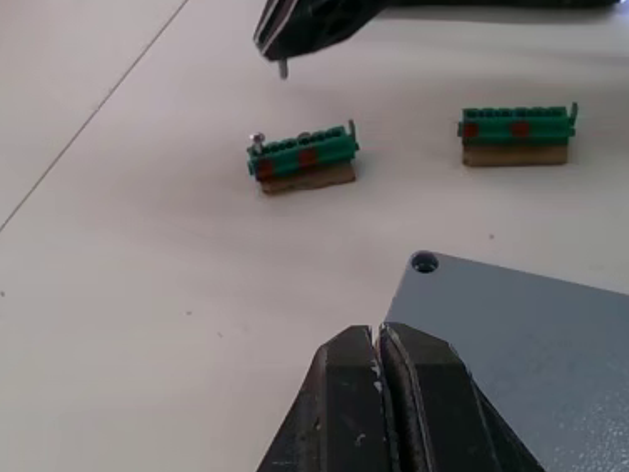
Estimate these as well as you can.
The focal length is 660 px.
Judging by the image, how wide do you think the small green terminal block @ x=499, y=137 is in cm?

2.3 centimetres

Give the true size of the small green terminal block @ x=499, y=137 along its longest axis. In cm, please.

4.6 centimetres

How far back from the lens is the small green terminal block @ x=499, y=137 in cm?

27.2 centimetres

